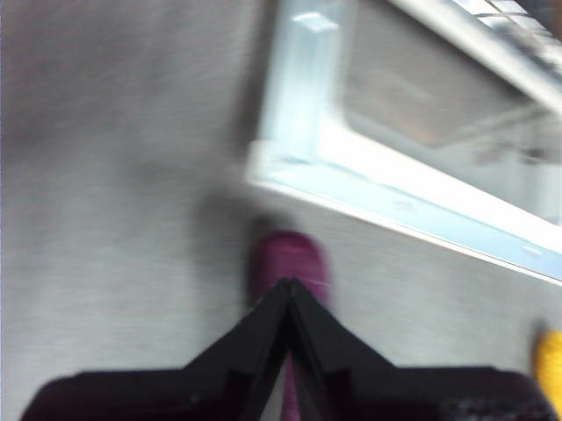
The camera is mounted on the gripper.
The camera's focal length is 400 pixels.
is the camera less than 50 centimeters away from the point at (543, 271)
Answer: yes
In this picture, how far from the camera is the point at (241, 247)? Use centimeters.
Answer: 22.1 centimeters, roughly.
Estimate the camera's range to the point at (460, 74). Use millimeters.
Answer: About 318 millimeters from the camera.
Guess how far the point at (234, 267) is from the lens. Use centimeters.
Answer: About 21.8 centimeters from the camera.
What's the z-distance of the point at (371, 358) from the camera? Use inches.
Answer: About 3.2 inches.
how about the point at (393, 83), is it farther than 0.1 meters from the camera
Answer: yes
